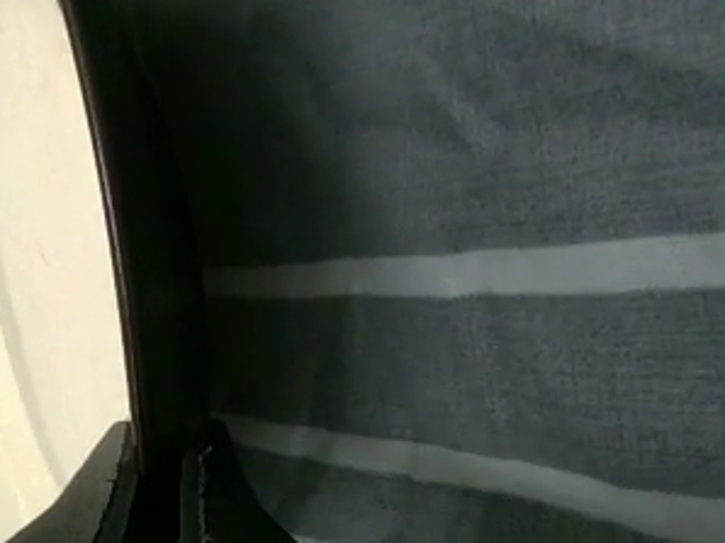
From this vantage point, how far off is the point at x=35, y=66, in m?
About 0.201 meters.
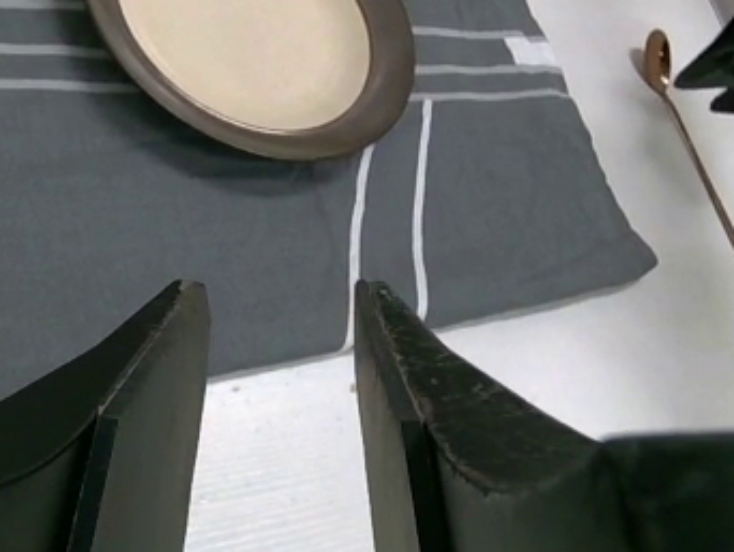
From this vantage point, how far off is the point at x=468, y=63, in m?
About 0.605 meters.
